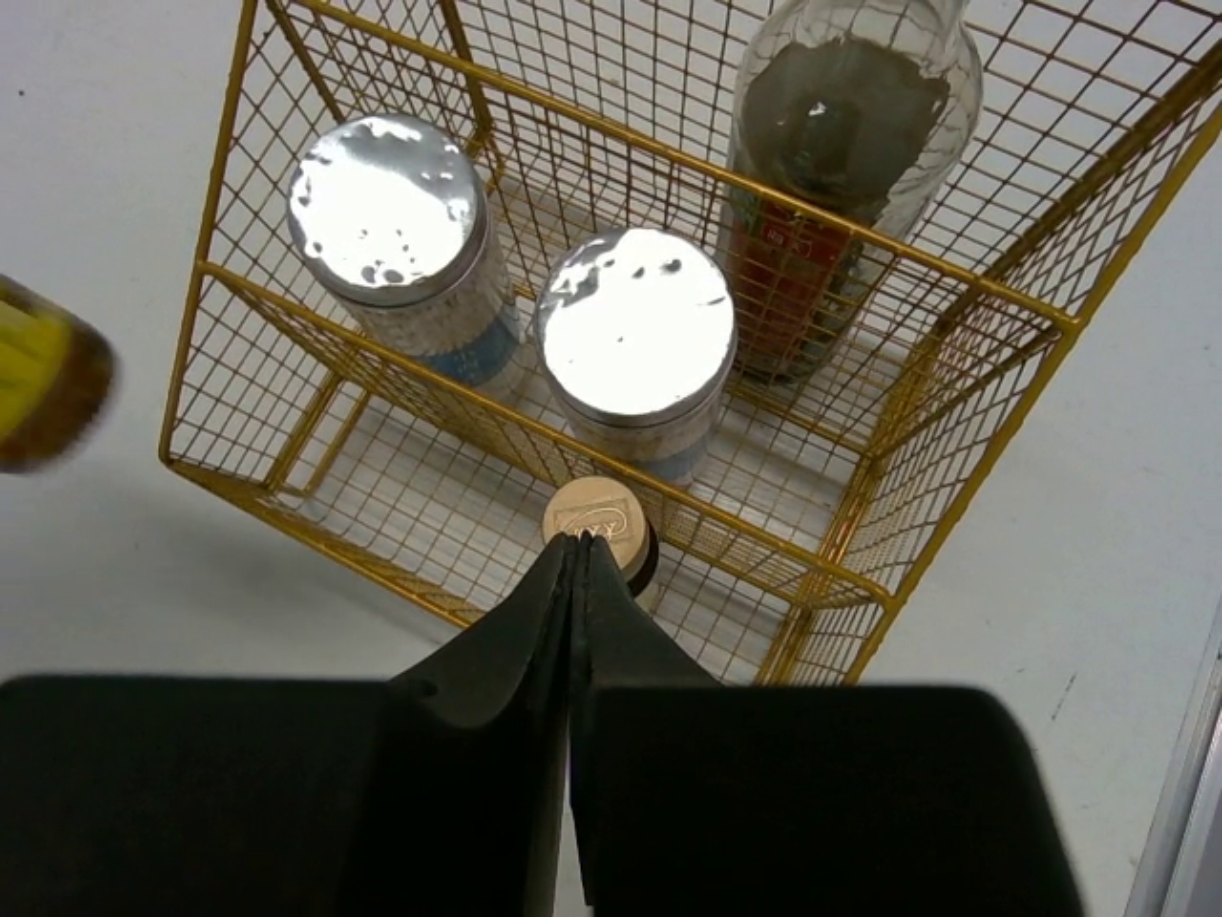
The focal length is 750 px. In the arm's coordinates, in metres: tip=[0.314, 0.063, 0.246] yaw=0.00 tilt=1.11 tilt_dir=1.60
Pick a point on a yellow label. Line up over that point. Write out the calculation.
Yellow label: at (35, 333)
Where the gripper would land: (626, 604)
Gap right in the picture ≈ -0.130 m
Gap up in the picture ≈ 0.051 m
Picture right, in the arm's axes = (cos(yaw), sin(yaw)) = (cos(0.00), sin(0.00)) = (1.000, 0.000)
Picture up, in the arm's axes = (-sin(yaw), cos(yaw)) = (0.000, 1.000)
Move = gap right × picture right + gap up × picture up = -0.130 × (1.000, 0.000) + 0.051 × (0.000, 1.000) = (-0.130, 0.051) m
Goal = tip + move = (0.314, 0.063) + (-0.130, 0.051) = (0.184, 0.114) m
Distance to move = √((-0.130)² + 0.051²) = 0.140 m
Already lined up (within 0.02 m)? 0.140 ≥ 0.02, so no
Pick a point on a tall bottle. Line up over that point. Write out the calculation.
Tall bottle: at (860, 90)
Where the gripper would land: (626, 604)
Gap right in the picture ≈ 0.065 m
Gap up in the picture ≈ 0.114 m
Picture right, in the arm's axes = (cos(yaw), sin(yaw)) = (cos(0.00), sin(0.00)) = (1.000, 0.000)
Picture up, in the arm's axes = (-sin(yaw), cos(yaw)) = (0.000, 1.000)
Move = gap right × picture right + gap up × picture up = 0.065 × (1.000, 0.000) + 0.114 × (0.000, 1.000) = (0.065, 0.114) m
Goal = tip + move = (0.314, 0.063) + (0.065, 0.114) = (0.379, 0.177) m
Distance to move = √(0.065² + 0.114²) = 0.131 m
Already lined up (within 0.02 m)? 0.131 ≥ 0.02, so no
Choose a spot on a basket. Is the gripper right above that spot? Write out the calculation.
Basket: at (821, 564)
Where the gripper would land: (626, 604)
Gap right in the picture ≈ 0.066 m
Gap up in the picture ≈ 0.006 m
Picture right, in the arm's axes = (cos(yaw), sin(yaw)) = (cos(0.00), sin(0.00)) = (1.000, 0.000)
Picture up, in the arm's axes = (-sin(yaw), cos(yaw)) = (0.000, 1.000)
Move = gap right × picture right + gap up × picture up = 0.066 × (1.000, 0.000) + 0.006 × (0.000, 1.000) = (0.066, 0.006) m
Goal = tip + move = (0.314, 0.063) + (0.066, 0.006) = (0.380, 0.069) m
Distance to move = √(0.066² + 0.006²) = 0.066 m
Lined up (within 0.02 m)? 0.066 ≥ 0.02, so no
